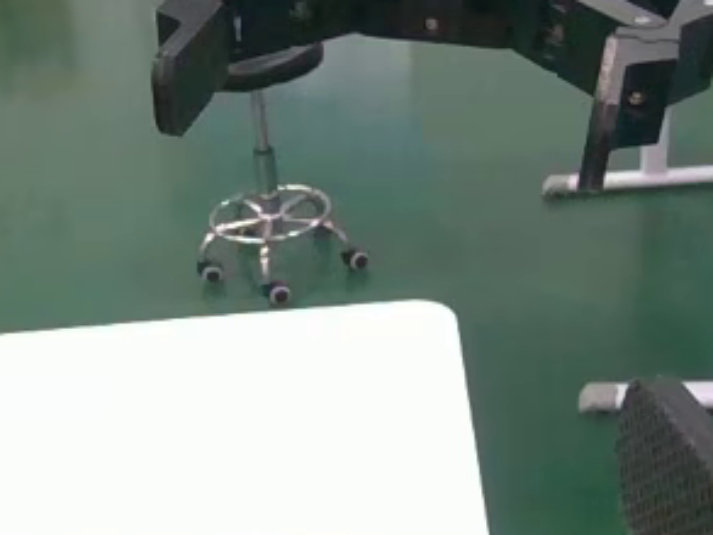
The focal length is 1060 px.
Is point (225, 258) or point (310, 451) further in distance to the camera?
point (225, 258)

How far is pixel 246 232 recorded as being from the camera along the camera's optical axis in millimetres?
2689

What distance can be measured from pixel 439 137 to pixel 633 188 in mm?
602

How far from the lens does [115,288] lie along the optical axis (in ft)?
8.66

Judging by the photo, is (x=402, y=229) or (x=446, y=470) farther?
(x=402, y=229)

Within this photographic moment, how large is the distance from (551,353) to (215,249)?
921 mm

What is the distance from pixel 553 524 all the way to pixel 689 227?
3.864ft

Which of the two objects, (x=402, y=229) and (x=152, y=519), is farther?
(x=402, y=229)

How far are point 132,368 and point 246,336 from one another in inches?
5.04

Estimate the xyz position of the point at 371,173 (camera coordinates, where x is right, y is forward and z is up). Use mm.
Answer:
(28, 3040, 259)

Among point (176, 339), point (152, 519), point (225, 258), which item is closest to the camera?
point (152, 519)

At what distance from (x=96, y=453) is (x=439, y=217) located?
75.93 inches

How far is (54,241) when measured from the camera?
2.85 meters

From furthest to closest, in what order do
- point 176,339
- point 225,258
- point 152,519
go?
point 225,258 > point 176,339 > point 152,519

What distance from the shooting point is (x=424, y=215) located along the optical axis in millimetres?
2827

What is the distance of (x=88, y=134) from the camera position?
345.0 centimetres

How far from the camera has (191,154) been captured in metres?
3.31

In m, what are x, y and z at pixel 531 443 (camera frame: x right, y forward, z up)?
(0.320, 2.025, -0.333)

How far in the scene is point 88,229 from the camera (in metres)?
2.90

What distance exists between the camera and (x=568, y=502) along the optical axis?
74.60 inches

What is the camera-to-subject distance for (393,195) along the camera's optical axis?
9.580 ft

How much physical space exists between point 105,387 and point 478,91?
2.69 meters

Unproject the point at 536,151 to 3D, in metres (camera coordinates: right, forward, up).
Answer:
(0.500, 3.170, 0.326)
